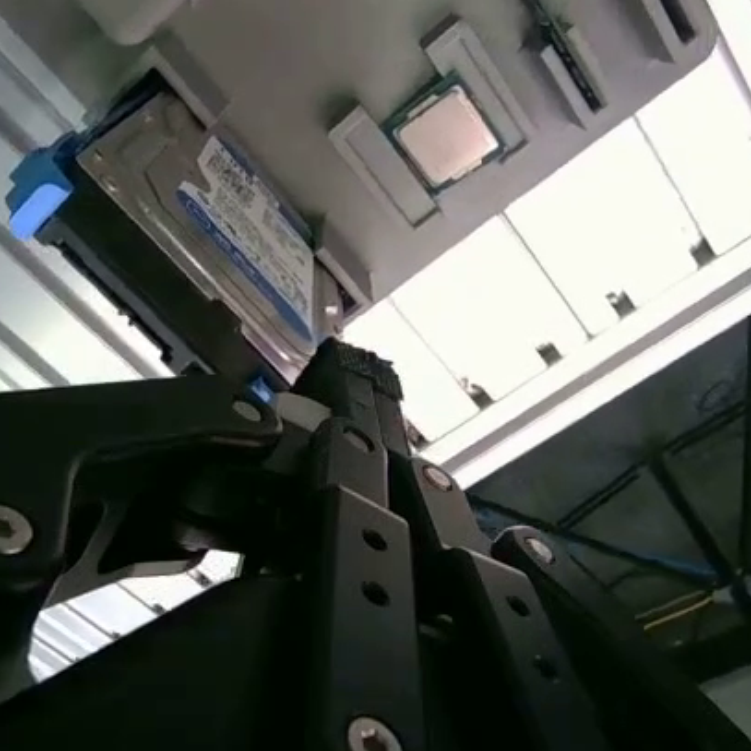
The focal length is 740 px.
<question>depth from camera for the processor chip
Reply in plain English.</question>
<answer>Estimated at 29.0 cm.</answer>
<question>Planning a pinch grasp on the processor chip: how wide is it? Reply in plain English.</question>
<answer>Roughly 3.2 cm.</answer>
